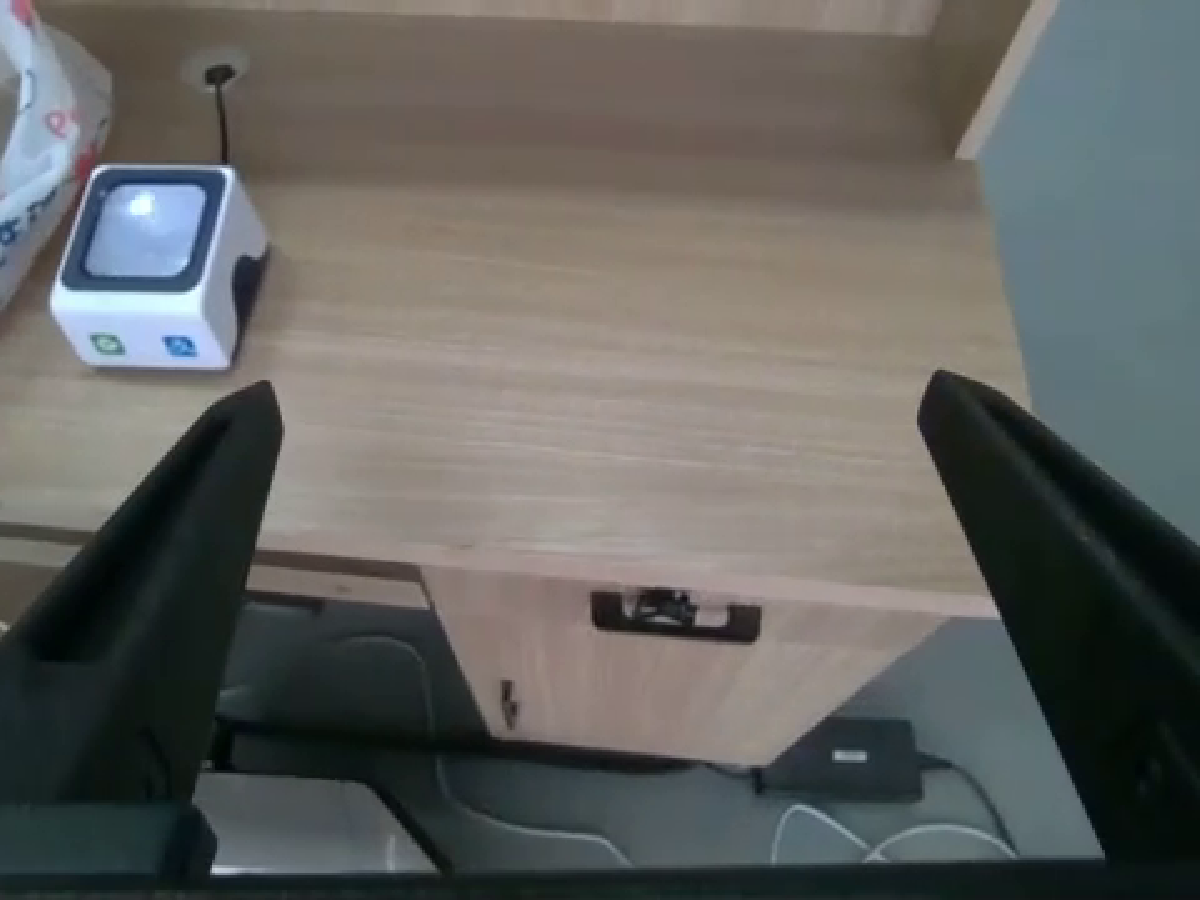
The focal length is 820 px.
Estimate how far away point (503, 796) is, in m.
1.040
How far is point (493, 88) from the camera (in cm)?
64.1
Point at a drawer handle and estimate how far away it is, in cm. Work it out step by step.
Position in the image: (661, 616)
Edges: (590, 605), (762, 622)
Size in the image = sqrt((762 - 590)^2 + (622 - 605)^2) = 173 px
True size: about 10.5 cm
Depth = focal length * true size / size in the image = 820 * 10.5 / 173 = 49.8 cm
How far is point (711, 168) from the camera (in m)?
0.587
